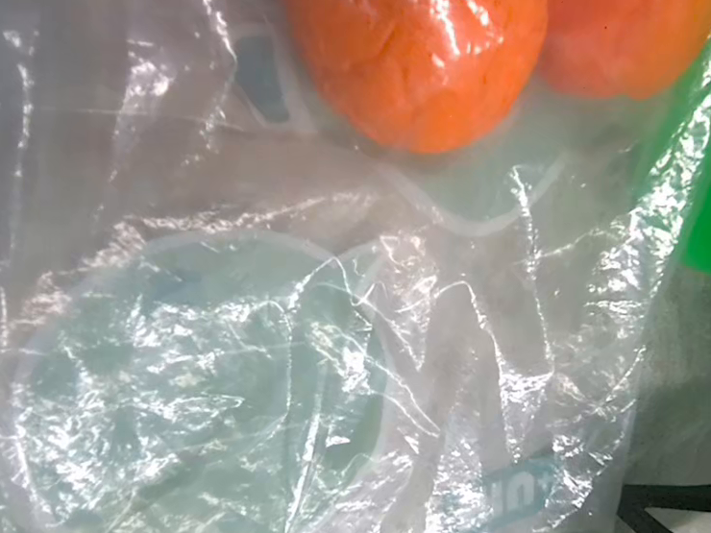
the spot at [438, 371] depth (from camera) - 24.0 centimeters
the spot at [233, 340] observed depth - 19.9 centimeters
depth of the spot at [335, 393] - 21.9 centimeters
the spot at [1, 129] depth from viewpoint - 16.7 centimeters
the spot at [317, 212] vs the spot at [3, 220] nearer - The spot at [3, 220]
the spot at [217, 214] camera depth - 19.3 centimeters
